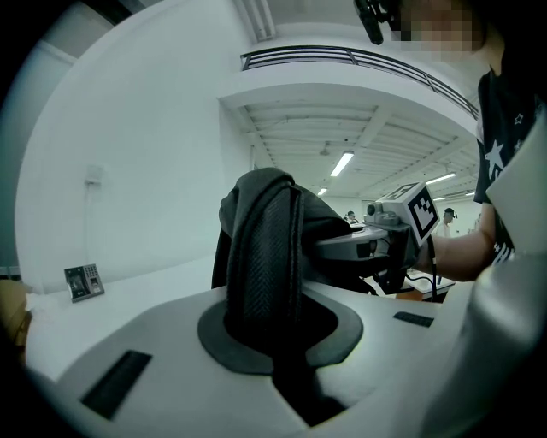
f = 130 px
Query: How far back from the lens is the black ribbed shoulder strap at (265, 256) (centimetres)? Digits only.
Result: 6.9
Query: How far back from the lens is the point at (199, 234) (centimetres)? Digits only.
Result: 106.7
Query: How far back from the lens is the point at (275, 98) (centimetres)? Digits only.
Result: 115.0
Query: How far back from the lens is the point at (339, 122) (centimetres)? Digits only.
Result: 167.4
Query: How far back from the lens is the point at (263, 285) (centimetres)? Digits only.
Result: 6.7
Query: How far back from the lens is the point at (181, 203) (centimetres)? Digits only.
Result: 86.4
